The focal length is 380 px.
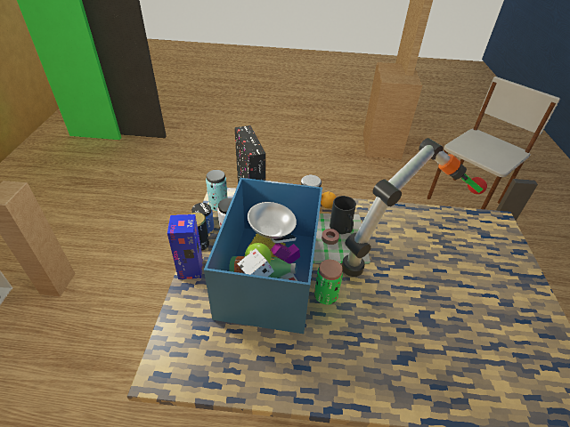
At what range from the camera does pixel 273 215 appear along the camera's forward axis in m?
1.186

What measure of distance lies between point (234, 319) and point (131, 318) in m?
1.255

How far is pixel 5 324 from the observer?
2.011 meters

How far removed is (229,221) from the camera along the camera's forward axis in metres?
1.101

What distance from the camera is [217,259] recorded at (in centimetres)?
102.3

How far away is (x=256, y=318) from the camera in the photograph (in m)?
1.035

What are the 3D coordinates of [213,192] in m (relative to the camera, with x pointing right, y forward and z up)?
(-0.254, 1.350, 0.074)

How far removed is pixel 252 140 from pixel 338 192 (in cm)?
176.9

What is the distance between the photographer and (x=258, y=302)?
3.225ft

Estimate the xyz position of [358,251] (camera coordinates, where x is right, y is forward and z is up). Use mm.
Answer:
(216, 1119, -111)

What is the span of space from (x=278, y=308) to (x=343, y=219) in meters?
0.440

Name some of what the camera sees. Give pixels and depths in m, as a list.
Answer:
- jar (328, 281): 1.051 m
- box (185, 245): 1.080 m

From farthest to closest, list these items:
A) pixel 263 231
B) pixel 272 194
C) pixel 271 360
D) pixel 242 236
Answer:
pixel 242 236 → pixel 272 194 → pixel 263 231 → pixel 271 360

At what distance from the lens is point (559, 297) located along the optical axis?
2266 millimetres

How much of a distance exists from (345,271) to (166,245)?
1.585m

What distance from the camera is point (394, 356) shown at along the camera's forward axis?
101.4 centimetres

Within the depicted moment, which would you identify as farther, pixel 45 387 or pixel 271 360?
pixel 45 387
